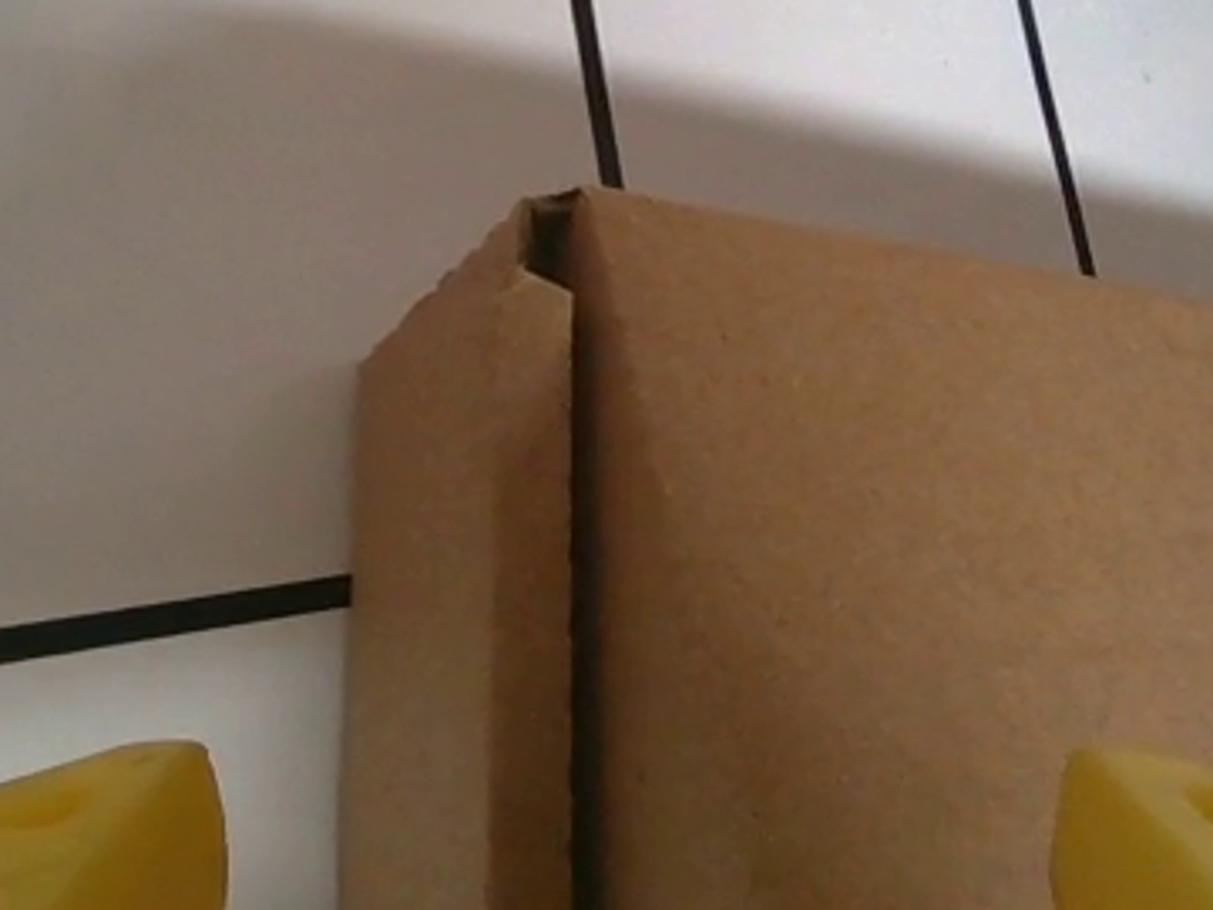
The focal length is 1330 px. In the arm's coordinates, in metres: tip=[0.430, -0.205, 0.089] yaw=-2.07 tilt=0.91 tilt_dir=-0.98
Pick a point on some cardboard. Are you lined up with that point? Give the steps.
Cardboard: at (929, 522)
Spot straight below the gripper: (457, 797)
Offset right in the picture ≈ 0.047 m
Offset up in the picture ≈ 0.027 m
Picture right, in the arm's axes = (cos(yaw), sin(yaw)) = (cos(-2.07), sin(-2.07)) = (-0.479, -0.878)
Picture up, in the arm's axes = (-sin(yaw), cos(yaw)) = (0.878, -0.479)
Move = offset right × picture right + offset up × picture up = 0.047 × (-0.479, -0.878) + 0.027 × (0.878, -0.479) = (0.001, -0.054) m
Target = tip + move = (0.430, -0.205) + (0.001, -0.054) = (0.431, -0.259) m
Length of the move = √(0.001² + (-0.054)²) = 0.054 m
Lined up (within 0.02 m)? 0.054 ≥ 0.02, so no
